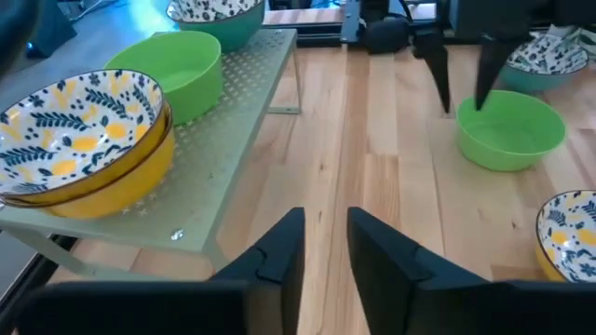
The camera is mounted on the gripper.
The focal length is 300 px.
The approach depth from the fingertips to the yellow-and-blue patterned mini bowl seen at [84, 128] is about 14.3 centimetres.
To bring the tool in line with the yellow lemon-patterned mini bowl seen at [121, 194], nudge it left.
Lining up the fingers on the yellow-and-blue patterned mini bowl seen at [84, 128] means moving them 18.6 centimetres to the left and 0.4 centimetres up.
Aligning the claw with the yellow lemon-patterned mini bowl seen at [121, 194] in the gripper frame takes 12.5 centimetres to the left and 2.5 centimetres down.
